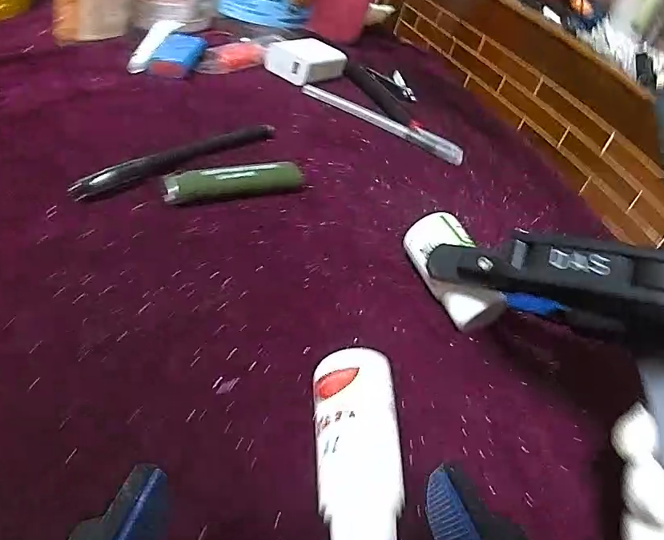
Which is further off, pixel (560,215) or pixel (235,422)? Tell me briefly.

Pixel (560,215) is the more distant one.

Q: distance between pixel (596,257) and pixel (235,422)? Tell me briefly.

Best guess: 14.7 cm.

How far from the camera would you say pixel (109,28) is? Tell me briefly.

I'd estimate 38.5 cm.

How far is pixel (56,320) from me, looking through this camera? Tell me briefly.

It's 18.7 cm away.

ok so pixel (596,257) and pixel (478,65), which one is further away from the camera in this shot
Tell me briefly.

Pixel (478,65) is further away.

